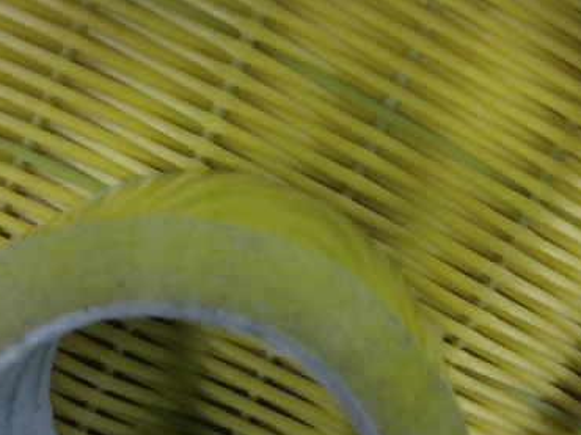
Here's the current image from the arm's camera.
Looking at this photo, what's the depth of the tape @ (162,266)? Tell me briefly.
Close to 12.1 cm.
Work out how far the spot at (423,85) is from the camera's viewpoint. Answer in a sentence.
I'd estimate 16.1 cm.
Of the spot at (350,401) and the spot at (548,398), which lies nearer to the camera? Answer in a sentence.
It's the spot at (350,401).
